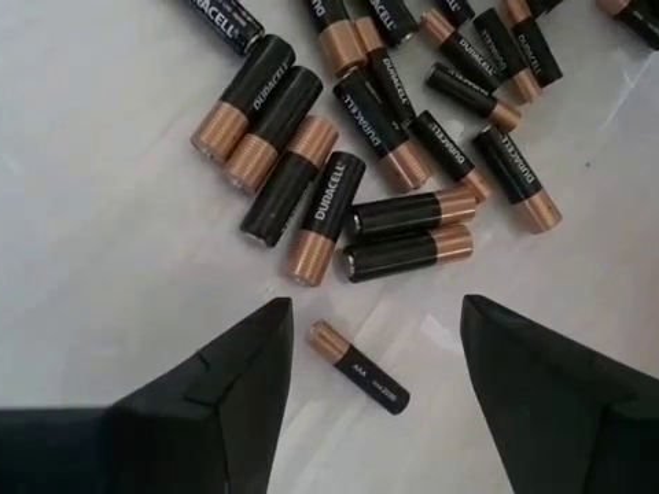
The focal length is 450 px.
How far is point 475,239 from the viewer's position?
183 millimetres

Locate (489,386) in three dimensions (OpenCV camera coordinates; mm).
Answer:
(32, 28, 90)

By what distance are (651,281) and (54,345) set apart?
0.248 meters

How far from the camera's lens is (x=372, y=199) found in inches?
6.75

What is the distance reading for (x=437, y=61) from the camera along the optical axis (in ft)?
0.614

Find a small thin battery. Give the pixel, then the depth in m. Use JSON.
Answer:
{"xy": [360, 367], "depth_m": 0.156}

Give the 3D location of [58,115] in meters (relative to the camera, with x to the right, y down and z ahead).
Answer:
(-0.089, -0.043, 0.144)

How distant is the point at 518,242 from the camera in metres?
0.189

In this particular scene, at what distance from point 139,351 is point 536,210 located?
0.518ft

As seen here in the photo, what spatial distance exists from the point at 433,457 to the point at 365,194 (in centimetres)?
10.3

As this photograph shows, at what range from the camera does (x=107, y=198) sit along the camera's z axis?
145 mm

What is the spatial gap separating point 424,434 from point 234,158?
0.402 feet

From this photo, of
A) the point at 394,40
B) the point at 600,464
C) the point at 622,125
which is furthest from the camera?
the point at 622,125

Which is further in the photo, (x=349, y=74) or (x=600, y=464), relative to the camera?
(x=349, y=74)

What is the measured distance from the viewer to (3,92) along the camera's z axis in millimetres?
140

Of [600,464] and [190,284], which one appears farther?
[190,284]

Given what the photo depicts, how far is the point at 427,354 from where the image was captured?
0.561ft

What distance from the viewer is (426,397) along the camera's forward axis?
0.555 feet
